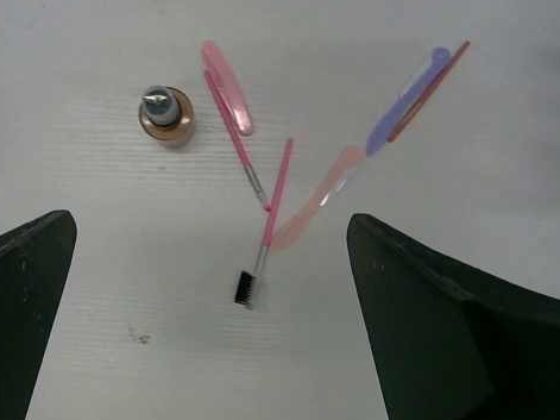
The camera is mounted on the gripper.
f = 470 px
Query: Dragging the orange pencil at <434, 87> to the left in the image: away from the centre or toward the centre?
A. away from the centre B. toward the centre
Result: B.
Query: If the gripper pushed the purple pencil at <403, 104> sideways away from itself, which way would the purple pencil at <403, 104> slide, right or left, from the camera's view?
A. right B. left
Result: A.
